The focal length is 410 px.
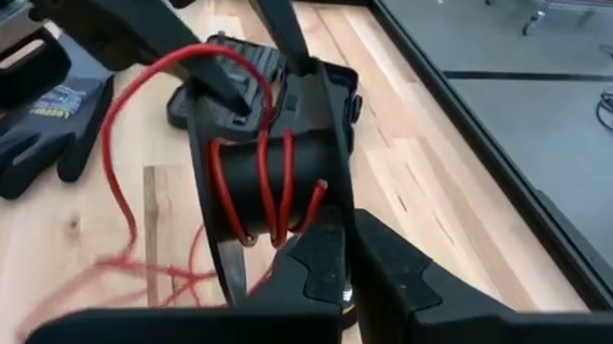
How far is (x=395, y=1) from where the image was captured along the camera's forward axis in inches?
101.87

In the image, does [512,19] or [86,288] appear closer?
[86,288]

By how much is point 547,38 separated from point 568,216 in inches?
66.89

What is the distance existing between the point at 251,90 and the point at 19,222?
234mm

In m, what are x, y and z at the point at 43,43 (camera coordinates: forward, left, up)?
(0.160, 0.106, 0.052)

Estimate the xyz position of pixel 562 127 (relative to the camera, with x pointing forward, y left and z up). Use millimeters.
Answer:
(2011, -1289, 224)

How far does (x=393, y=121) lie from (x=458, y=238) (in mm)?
161

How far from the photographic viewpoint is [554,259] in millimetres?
384

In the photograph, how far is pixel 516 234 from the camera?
39.7 centimetres

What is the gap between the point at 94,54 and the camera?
0.144 metres

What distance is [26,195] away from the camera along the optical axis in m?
0.315

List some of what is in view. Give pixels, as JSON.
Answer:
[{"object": "red wire", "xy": [264, 182]}]

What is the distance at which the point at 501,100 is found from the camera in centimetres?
205.5

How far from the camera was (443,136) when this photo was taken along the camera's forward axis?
0.479 metres

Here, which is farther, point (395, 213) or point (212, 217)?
point (395, 213)

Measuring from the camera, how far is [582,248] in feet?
1.244

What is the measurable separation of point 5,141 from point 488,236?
0.430 metres
